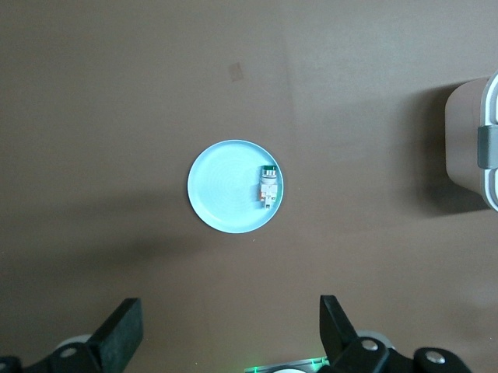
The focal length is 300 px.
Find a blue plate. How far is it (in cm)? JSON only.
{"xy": [226, 172], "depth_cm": 59.2}
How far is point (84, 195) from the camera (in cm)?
59.9
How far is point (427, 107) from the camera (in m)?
0.57
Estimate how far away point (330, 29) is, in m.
0.54
